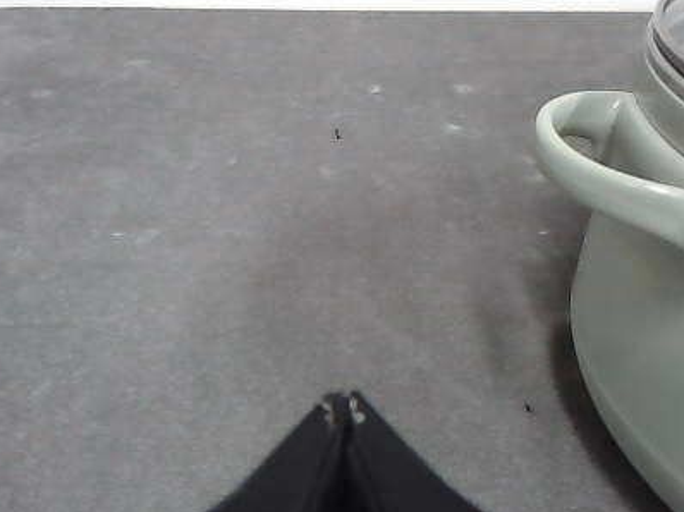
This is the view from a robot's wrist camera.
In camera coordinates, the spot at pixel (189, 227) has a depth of 41cm.
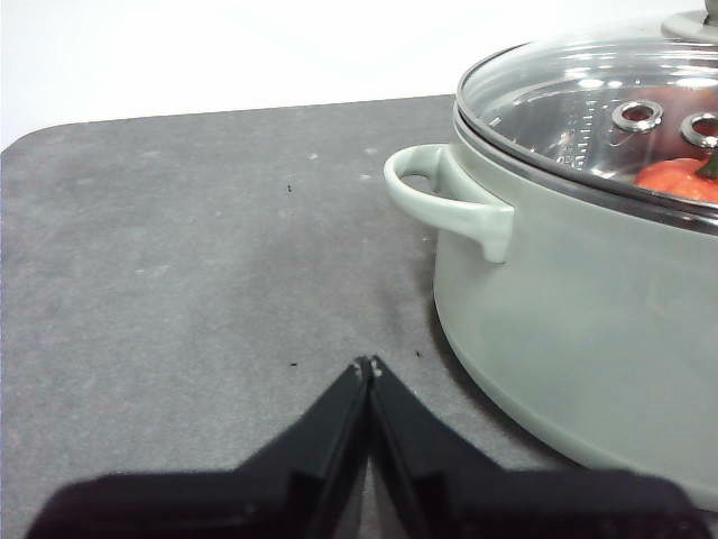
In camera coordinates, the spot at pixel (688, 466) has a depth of 18cm.
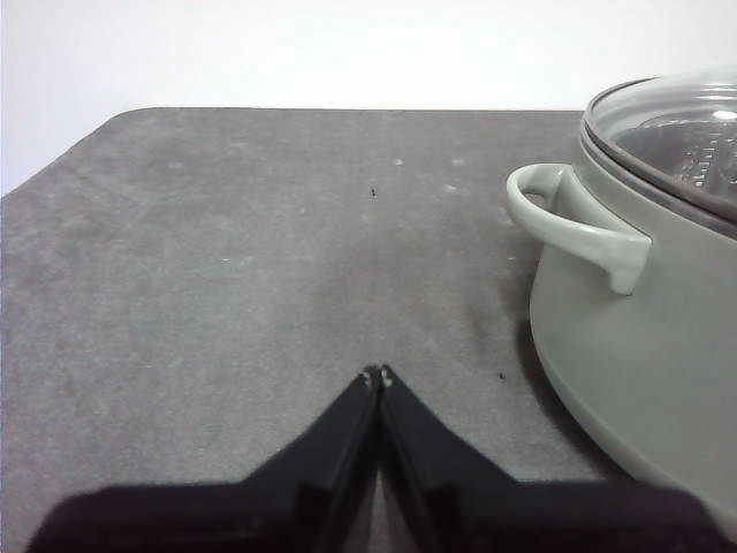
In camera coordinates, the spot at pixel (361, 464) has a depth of 10cm.
